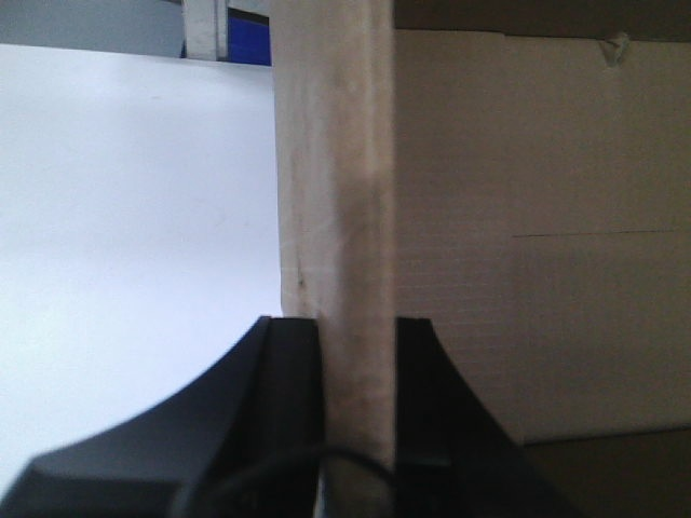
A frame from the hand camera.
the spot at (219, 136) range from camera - 59.3 cm
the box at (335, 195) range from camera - 9.1 cm
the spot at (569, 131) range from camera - 34.8 cm
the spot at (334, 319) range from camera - 9.3 cm
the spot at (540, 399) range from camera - 33.3 cm
